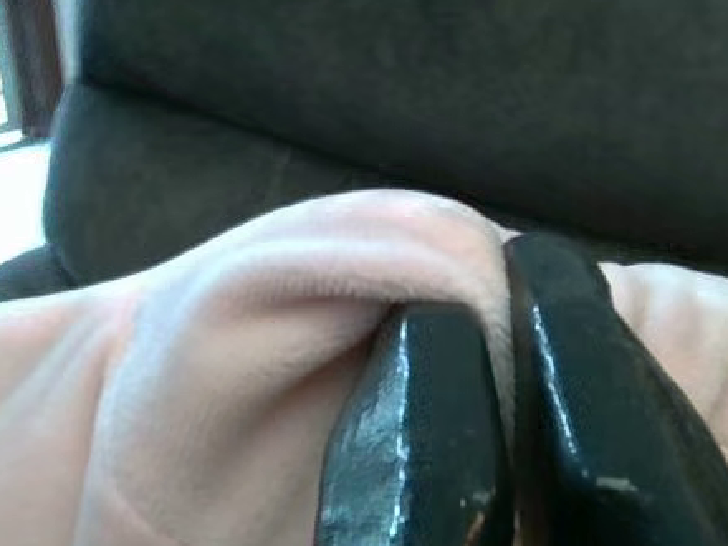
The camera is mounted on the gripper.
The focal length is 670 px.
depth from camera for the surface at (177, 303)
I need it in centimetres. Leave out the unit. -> 8.5
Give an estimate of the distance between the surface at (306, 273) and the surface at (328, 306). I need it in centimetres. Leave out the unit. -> 0.5
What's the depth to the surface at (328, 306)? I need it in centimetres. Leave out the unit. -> 7.9
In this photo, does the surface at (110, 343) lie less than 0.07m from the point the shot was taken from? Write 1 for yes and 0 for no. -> 0
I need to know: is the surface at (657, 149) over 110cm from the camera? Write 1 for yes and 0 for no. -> 0
